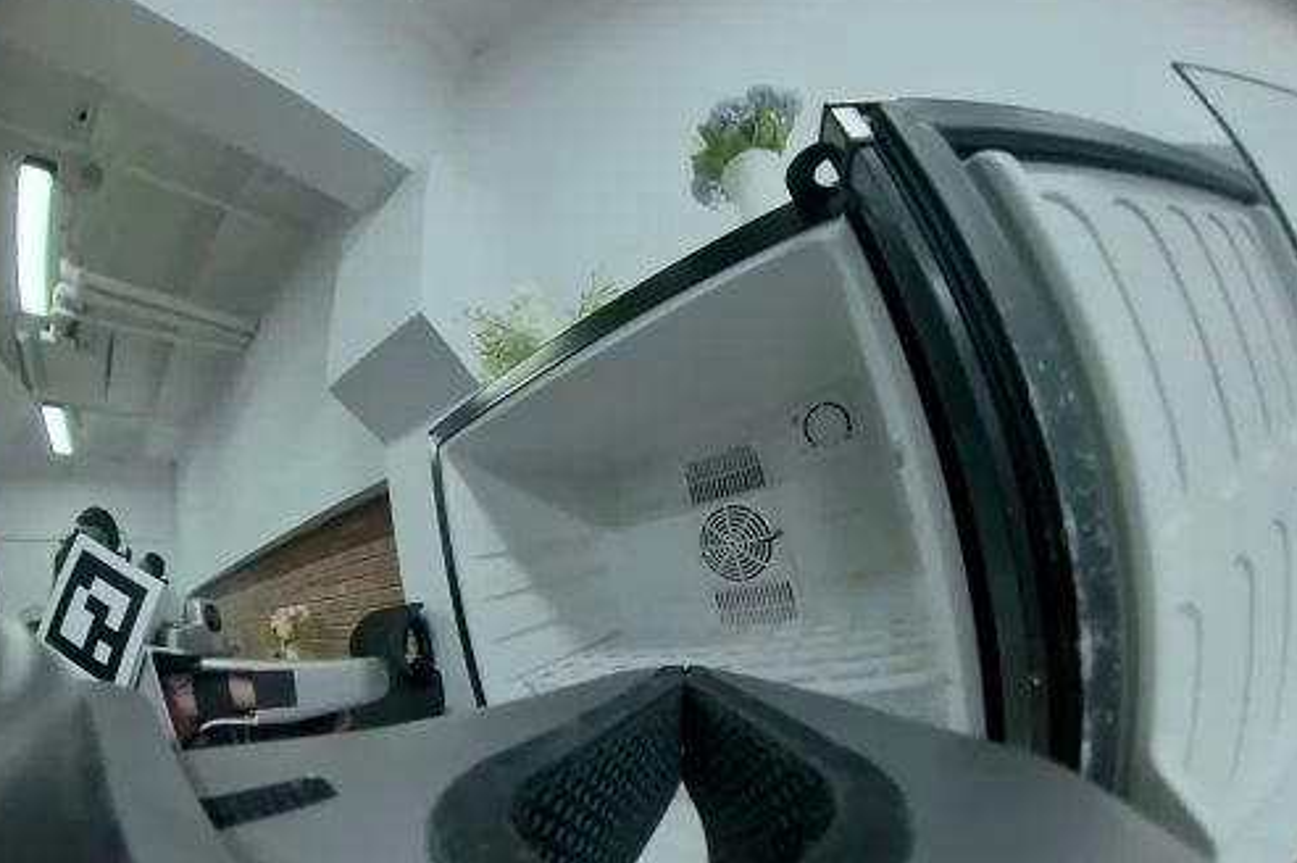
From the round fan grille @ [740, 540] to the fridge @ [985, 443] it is 12.0 in.
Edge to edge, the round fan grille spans 3.1 in.
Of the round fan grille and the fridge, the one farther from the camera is the round fan grille.
